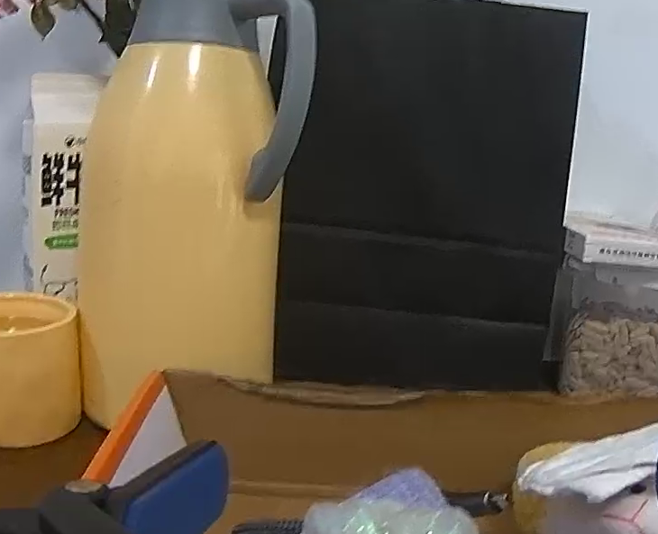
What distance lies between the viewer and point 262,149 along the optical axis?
0.39 m

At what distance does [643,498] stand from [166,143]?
0.32 meters

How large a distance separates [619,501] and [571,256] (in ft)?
0.97

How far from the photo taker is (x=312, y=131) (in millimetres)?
535

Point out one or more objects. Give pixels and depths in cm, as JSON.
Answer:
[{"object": "black paper bag", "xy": [431, 192], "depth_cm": 53.3}, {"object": "yellow thermos jug", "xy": [178, 192], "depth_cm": 39.5}, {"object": "yellow mug", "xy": [7, 367], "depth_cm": 37.7}]

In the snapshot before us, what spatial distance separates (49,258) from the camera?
0.49m

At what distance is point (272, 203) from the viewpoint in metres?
0.43

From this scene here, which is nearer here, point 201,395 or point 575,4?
point 201,395

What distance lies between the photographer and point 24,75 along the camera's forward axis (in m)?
0.65

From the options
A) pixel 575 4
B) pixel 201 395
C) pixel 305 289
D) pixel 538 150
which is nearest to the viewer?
pixel 201 395

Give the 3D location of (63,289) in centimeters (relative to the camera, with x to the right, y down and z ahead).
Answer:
(-20.7, 1.6, 49.4)

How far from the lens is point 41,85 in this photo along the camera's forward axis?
487mm

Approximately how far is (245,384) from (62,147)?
25.0 cm

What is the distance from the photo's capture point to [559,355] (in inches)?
22.52

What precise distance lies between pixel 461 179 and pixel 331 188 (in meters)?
0.10

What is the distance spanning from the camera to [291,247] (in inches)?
21.54

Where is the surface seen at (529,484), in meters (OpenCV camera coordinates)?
(0.080, 0.090, 0.258)
